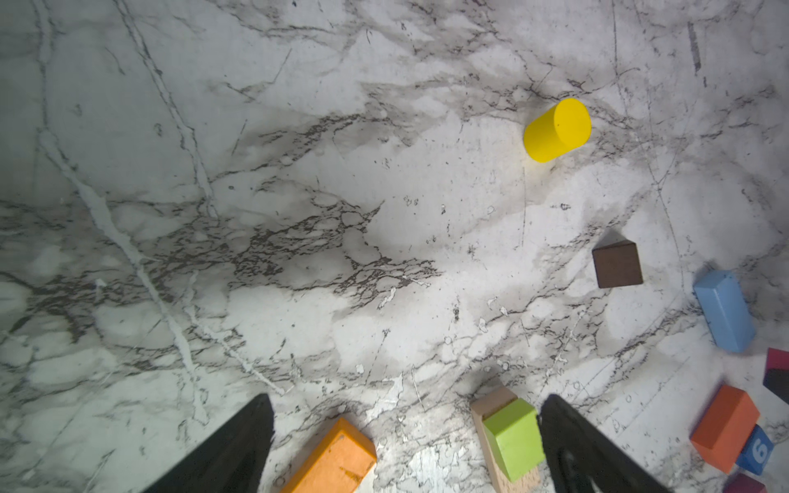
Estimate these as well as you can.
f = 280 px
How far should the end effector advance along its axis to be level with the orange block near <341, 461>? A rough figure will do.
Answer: 3 centimetres
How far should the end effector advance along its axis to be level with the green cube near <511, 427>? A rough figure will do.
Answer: 4 centimetres
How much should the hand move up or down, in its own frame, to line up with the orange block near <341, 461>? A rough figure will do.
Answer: 8 centimetres down
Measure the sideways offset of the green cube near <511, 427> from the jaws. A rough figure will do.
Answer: 6 centimetres to the right
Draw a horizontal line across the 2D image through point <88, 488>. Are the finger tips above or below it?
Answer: above
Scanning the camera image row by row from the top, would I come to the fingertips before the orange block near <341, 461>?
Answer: yes
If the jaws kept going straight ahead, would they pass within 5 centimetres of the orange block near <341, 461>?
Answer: no
